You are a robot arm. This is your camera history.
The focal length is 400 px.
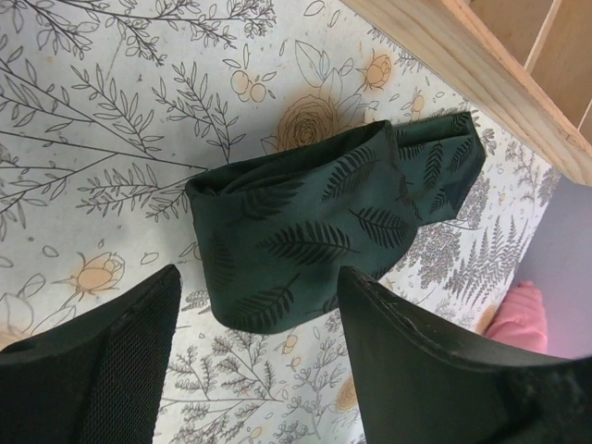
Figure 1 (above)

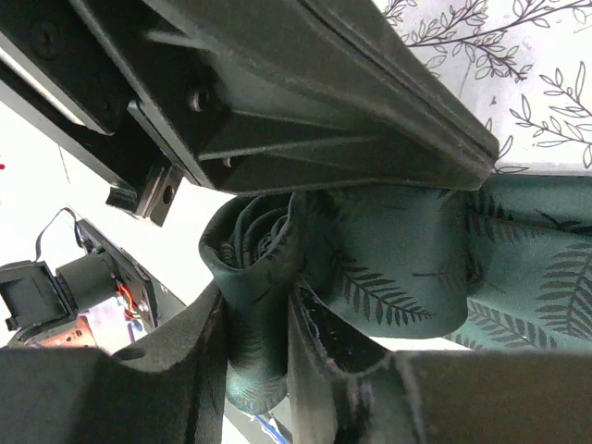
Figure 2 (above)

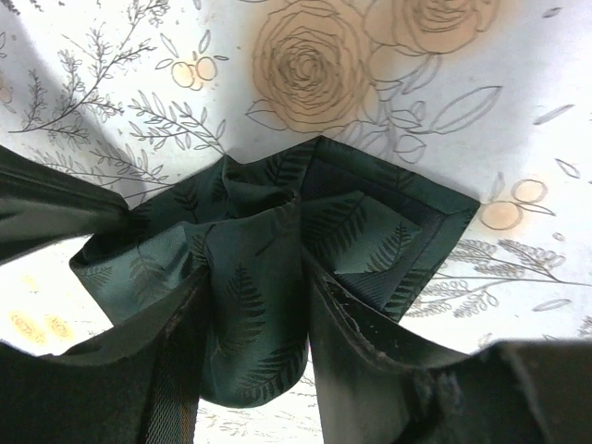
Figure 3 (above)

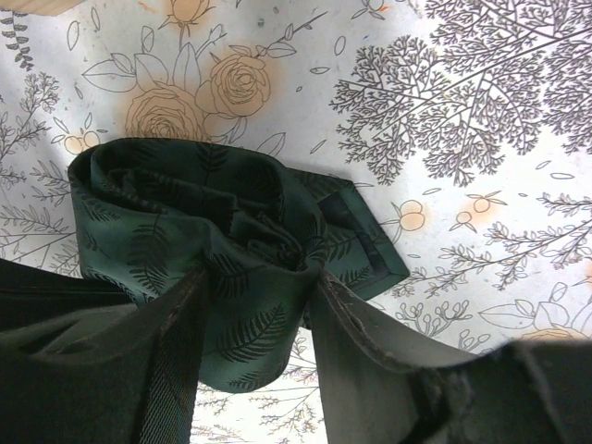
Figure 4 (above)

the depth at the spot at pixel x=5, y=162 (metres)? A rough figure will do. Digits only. 0.19
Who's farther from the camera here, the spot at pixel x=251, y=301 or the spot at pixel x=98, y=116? spot at pixel x=98, y=116
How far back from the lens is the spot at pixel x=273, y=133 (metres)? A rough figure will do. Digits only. 0.18
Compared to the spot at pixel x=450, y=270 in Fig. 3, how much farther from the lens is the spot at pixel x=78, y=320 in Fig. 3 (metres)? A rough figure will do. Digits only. 0.10
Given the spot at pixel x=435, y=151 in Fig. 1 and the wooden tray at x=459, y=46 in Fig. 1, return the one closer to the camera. wooden tray at x=459, y=46 in Fig. 1
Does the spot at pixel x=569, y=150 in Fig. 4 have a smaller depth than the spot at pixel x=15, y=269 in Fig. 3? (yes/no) yes
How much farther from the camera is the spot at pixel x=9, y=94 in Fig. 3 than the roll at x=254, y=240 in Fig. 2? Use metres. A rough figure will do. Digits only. 0.04
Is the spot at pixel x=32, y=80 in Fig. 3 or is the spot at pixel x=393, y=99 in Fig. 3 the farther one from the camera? spot at pixel x=32, y=80 in Fig. 3
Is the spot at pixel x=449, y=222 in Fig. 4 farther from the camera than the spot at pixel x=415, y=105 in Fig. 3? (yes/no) yes
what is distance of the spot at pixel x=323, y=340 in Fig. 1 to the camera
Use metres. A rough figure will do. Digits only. 0.28
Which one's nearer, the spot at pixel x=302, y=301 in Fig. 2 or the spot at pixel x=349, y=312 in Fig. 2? spot at pixel x=302, y=301 in Fig. 2
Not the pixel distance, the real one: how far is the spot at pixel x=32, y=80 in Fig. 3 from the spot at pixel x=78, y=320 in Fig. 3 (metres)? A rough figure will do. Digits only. 0.16
